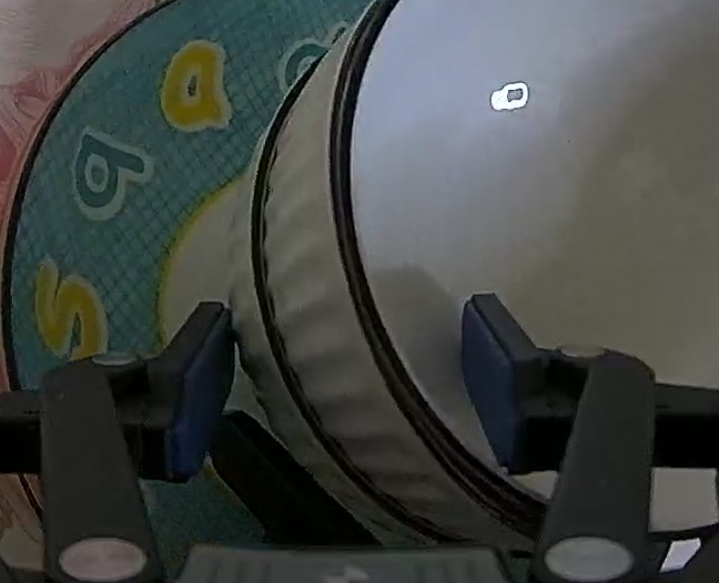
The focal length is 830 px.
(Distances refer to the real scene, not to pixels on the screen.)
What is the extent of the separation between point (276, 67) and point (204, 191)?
44 mm

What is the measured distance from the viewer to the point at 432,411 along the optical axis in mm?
125

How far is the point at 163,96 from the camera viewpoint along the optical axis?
202 mm

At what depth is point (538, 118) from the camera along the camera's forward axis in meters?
0.188

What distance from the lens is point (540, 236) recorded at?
0.646 feet

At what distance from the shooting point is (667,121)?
7.25 inches

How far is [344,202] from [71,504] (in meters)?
0.069

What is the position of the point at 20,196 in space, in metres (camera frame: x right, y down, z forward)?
(-0.069, -0.017, 0.159)

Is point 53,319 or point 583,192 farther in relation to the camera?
point 583,192

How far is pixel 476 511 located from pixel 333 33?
15.8 cm

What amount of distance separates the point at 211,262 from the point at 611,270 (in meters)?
0.098

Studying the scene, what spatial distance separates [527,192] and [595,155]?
0.062 feet

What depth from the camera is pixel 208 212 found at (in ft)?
0.697

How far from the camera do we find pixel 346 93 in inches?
5.14

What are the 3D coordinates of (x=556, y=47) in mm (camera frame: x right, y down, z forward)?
(45, -54, 177)

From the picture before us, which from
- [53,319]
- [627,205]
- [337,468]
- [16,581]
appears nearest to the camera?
[16,581]

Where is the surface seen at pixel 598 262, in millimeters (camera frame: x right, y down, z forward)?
(58, -6, 197)

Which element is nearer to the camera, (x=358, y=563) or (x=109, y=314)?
(x=358, y=563)

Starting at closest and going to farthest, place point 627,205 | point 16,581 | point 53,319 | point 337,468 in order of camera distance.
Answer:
point 16,581 → point 337,468 → point 53,319 → point 627,205

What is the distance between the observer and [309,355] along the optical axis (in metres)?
0.137

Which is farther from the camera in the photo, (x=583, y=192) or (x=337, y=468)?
(x=583, y=192)

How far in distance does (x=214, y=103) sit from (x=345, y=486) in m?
0.116

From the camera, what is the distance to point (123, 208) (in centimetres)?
19.4
